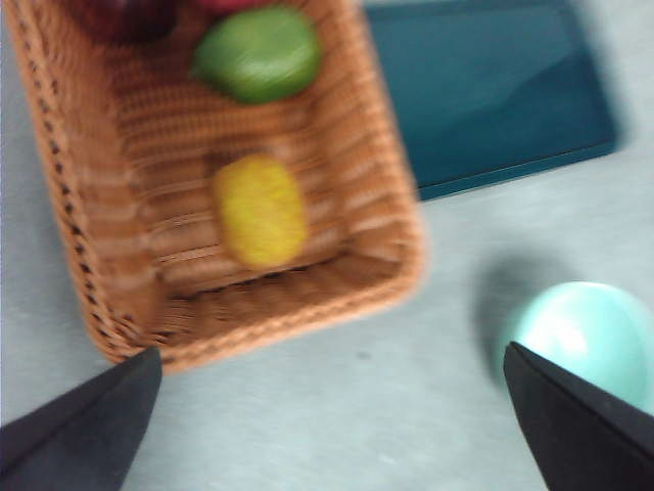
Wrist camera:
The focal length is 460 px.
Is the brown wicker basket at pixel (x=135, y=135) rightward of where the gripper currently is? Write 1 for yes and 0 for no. 0
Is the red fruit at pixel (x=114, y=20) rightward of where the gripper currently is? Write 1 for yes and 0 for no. 0
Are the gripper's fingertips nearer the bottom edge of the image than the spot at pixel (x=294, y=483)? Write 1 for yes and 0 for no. 0
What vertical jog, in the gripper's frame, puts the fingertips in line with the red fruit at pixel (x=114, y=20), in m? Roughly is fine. up: 0.10
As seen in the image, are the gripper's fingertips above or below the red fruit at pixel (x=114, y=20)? below
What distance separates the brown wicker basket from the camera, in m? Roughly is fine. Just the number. 0.30
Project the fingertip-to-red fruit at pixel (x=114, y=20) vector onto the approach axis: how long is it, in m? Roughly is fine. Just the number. 0.19
